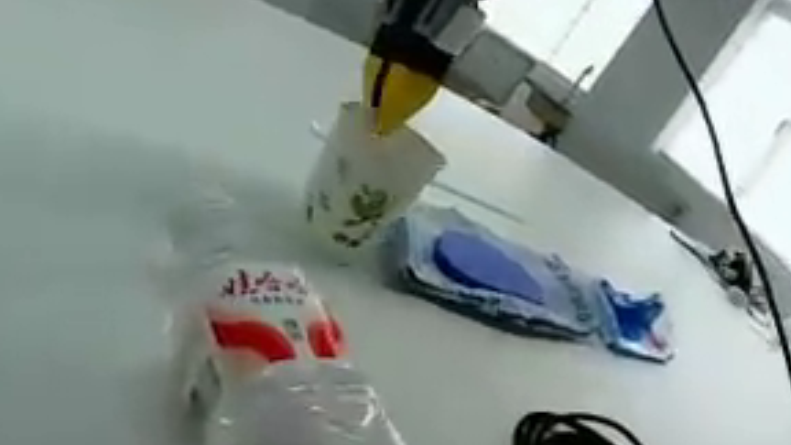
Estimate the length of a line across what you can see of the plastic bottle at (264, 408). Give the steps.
Actual size ≈ 5.2 cm
Opposite edges: (205, 428), (361, 376)
Size in the image = √((361 − 205)² + (428 − 376)²) = 164 px
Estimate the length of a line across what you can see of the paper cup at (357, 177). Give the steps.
Actual size ≈ 5.8 cm
Opposite edges: (323, 149), (401, 214)
Size in the image = √((401 − 323)² + (214 − 149)²) = 102 px
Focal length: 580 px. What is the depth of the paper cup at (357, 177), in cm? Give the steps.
Distance = focal length × actual size / size in the image = 580 × 5.8 / 102 = 33.0 cm
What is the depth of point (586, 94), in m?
3.275
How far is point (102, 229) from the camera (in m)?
0.244
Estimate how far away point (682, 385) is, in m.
0.547
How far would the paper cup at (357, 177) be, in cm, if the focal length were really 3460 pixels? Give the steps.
Distance = focal length × actual size / size in the image = 3460 × 5.8 / 102 = 196.7 cm
